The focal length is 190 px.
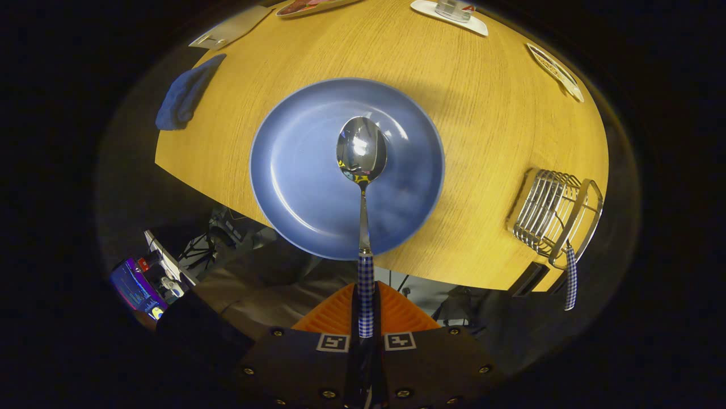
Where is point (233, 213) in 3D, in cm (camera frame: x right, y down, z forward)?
(-71.1, 0.8, 80.8)

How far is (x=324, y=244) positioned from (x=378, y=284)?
0.103 meters

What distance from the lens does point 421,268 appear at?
23.5 centimetres

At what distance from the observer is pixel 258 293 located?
0.243 metres

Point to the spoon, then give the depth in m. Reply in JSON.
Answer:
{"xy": [362, 153], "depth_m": 0.134}

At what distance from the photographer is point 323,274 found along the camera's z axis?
1.295ft

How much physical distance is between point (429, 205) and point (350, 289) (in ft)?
0.364

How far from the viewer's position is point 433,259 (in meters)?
0.228

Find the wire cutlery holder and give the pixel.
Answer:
(553, 218)

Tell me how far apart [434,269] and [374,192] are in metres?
0.146

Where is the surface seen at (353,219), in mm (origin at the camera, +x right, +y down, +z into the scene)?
(-17, 10, 213)

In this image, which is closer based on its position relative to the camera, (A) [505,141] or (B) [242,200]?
(A) [505,141]

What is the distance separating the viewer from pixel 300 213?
216mm

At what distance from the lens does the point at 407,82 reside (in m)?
0.158

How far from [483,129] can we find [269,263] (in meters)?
0.464

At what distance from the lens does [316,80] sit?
166 millimetres

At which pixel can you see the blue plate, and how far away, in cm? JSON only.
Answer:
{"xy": [300, 170], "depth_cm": 20.1}

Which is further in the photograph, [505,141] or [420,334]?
[505,141]

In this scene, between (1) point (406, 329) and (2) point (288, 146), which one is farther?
(2) point (288, 146)

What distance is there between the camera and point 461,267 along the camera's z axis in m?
0.228

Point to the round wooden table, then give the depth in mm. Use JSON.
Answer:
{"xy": [482, 113], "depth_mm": 158}
